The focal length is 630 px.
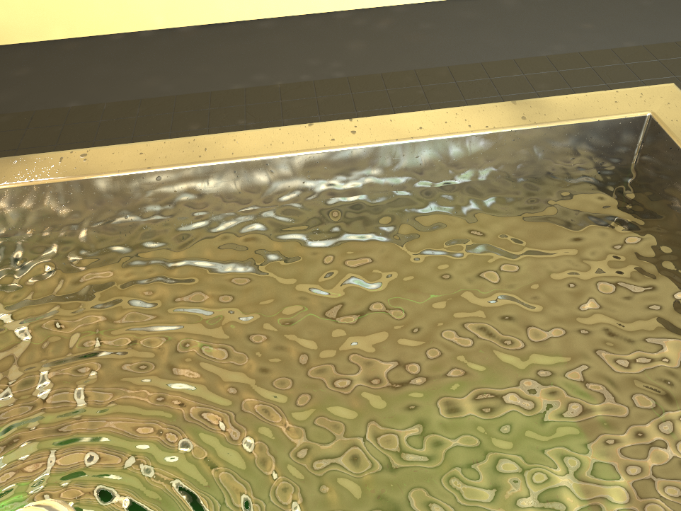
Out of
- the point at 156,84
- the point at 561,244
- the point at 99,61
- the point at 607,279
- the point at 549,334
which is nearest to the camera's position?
the point at 549,334

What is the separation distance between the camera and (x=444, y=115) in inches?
46.8

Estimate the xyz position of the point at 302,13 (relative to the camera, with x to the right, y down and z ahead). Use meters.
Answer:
(-0.20, -1.31, 3.36)

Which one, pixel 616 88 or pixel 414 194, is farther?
pixel 616 88

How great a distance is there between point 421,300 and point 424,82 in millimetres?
1970

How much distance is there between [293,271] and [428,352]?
11.0 inches

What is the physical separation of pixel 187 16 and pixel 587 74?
6.69ft

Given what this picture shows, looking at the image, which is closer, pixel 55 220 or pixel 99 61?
pixel 55 220

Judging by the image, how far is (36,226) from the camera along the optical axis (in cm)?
118

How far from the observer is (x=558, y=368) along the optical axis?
0.90 m

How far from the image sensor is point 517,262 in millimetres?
1053

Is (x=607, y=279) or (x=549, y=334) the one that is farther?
(x=607, y=279)

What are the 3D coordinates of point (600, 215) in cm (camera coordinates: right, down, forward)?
(47, -7, 113)

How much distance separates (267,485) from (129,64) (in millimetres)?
2733

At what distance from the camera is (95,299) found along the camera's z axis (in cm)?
106

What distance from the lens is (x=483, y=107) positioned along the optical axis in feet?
3.94

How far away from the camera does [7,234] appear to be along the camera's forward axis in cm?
118

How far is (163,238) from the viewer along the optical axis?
3.80 ft

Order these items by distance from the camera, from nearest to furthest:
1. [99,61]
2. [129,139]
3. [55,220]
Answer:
[55,220] < [129,139] < [99,61]

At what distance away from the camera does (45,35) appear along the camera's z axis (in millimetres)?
3294

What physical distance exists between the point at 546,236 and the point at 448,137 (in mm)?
251

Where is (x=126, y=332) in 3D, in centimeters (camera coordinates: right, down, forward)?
(-34, 12, 100)

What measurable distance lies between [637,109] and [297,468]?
89cm
